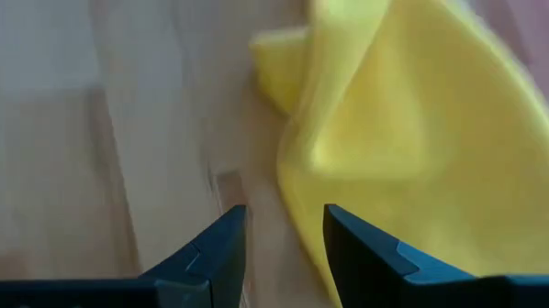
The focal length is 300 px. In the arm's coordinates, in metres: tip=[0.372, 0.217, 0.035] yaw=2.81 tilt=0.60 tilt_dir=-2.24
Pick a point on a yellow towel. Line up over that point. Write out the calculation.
Yellow towel: at (415, 146)
Spot straight below the gripper: (258, 219)
Error right in the picture ~ 0.089 m
Error up in the picture ~ 0.041 m
Picture right, in the arm's axes = (cos(yaw), sin(yaw)) = (cos(2.81), sin(2.81)) = (-0.946, 0.326)
Picture up, in the arm's axes = (-sin(yaw), cos(yaw)) = (-0.326, -0.946)
Move = error right * picture right + error up * picture up = 0.089 * (-0.946, 0.326) + 0.041 * (-0.326, -0.946) = (-0.098, -0.010) m
Goal = tip + move = (0.372, 0.217) + (-0.098, -0.010) = (0.274, 0.207) m
Length of the move = sqrt((-0.098)**2 + (-0.010)**2) = 0.099 m
Lined up to begin with (within 0.02 m)? 0.099 >= 0.02, so no
